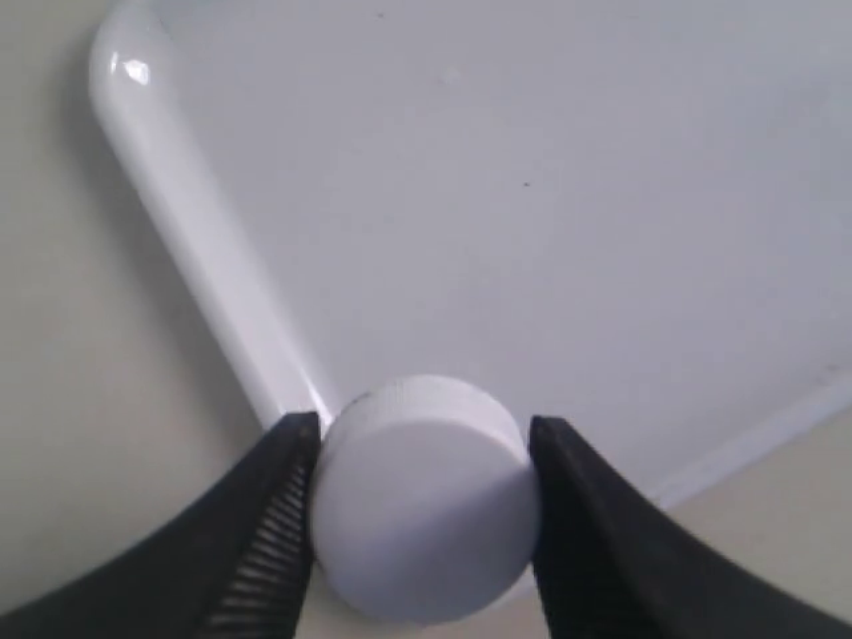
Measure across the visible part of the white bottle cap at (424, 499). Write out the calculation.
True size ≈ 3.4 cm
Edge pixels: (312, 499), (538, 499)
Apparent size = 538 - 312 = 226 px
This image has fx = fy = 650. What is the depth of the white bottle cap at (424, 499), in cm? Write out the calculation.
Depth = focal length · true size / apparent size = 650 · 3.4 / 226 = 9.8 cm
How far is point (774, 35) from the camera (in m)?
0.19
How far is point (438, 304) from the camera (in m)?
0.19
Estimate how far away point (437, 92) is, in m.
0.19
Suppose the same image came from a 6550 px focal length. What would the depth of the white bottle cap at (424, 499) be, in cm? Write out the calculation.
Depth = focal length · true size / apparent size = 6550 · 3.4 / 226 = 98.5 cm
